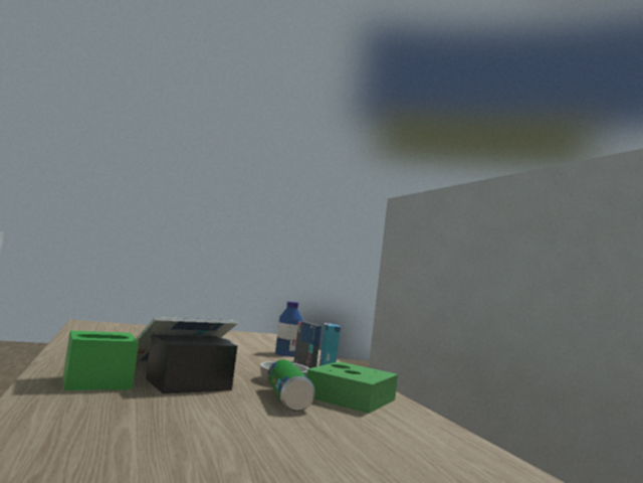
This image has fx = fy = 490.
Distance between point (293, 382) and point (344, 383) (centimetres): 10.5
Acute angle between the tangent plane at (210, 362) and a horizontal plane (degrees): 90
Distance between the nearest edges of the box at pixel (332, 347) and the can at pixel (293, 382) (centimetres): 18.0
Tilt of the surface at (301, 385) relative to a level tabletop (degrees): 89
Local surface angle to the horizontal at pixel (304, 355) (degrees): 90
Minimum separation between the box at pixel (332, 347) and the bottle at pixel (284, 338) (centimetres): 12.9
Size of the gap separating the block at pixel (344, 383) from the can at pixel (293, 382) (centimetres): 0.8
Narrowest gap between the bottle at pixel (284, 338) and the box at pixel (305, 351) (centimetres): 4.8
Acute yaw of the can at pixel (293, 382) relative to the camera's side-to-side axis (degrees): 75
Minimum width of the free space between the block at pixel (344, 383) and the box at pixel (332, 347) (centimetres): 10.1
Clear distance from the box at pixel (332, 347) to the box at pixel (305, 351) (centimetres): 0.8
